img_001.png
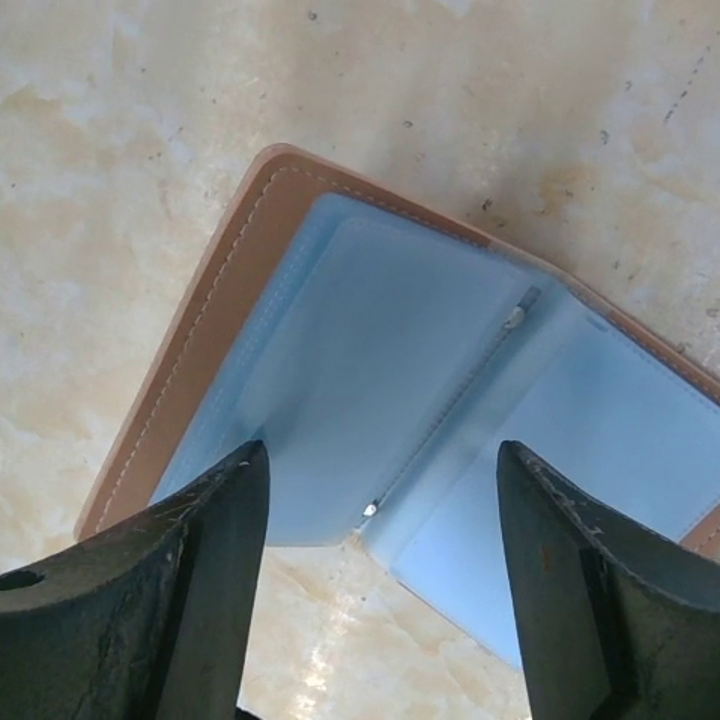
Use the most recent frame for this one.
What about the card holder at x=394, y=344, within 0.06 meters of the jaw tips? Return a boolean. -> true
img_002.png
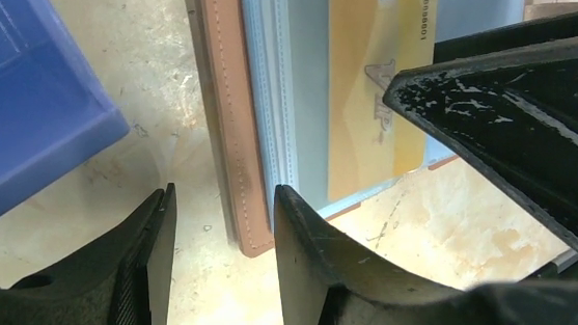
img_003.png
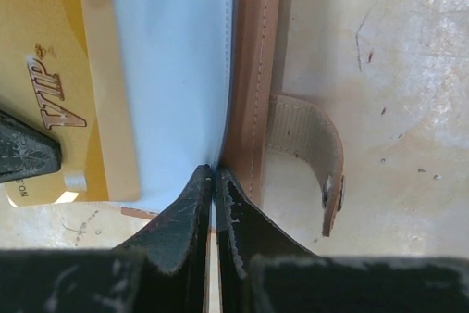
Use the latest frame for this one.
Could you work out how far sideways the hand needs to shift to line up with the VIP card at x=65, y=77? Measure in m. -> 0.053 meters to the left
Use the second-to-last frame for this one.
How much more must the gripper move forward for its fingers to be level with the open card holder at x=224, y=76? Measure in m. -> 0.028 meters
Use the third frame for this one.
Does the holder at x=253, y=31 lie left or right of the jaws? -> right
